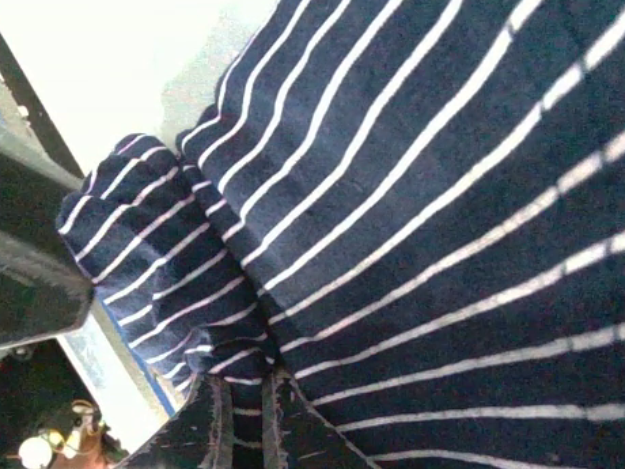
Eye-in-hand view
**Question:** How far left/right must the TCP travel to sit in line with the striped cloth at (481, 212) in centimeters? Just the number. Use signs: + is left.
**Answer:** -2.4

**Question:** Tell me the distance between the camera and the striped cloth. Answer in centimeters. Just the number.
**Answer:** 6.1

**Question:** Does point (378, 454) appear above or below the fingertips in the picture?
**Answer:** below

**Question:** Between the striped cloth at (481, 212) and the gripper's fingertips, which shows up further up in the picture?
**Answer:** the striped cloth at (481, 212)

